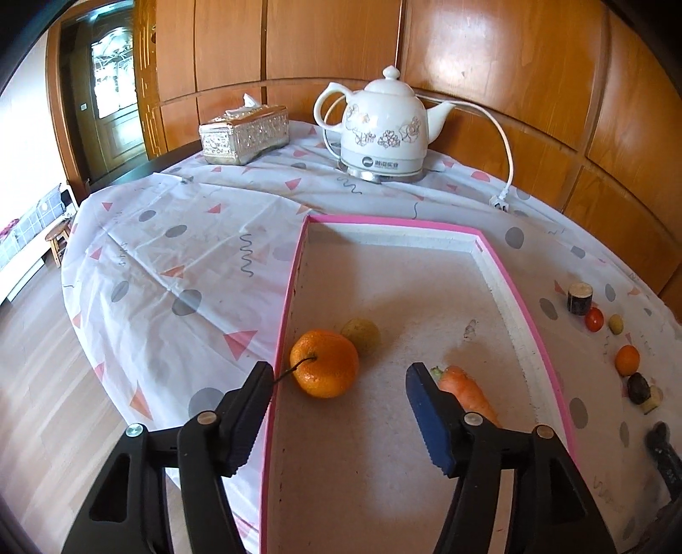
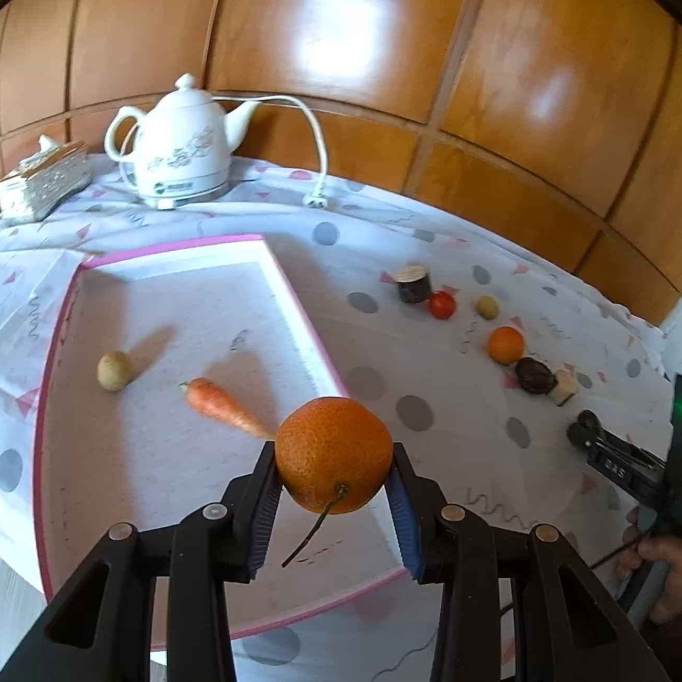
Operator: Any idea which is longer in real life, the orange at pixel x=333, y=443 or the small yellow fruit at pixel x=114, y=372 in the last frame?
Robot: The orange.
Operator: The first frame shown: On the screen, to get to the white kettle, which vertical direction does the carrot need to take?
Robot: Up.
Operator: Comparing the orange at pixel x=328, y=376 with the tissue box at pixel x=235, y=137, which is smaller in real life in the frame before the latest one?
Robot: The orange.
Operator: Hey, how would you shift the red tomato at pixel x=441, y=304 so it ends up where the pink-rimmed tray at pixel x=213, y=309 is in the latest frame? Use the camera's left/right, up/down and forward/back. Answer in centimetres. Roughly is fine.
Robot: Left: 21 cm, down: 1 cm, back: 6 cm.
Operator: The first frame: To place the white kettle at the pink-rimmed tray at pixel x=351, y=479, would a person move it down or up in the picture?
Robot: Down.
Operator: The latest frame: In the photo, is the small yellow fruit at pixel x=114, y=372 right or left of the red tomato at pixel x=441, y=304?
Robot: Left.
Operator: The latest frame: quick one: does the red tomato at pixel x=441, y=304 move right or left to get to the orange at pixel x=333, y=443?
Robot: Left.
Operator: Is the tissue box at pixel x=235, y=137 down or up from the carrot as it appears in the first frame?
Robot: Up.
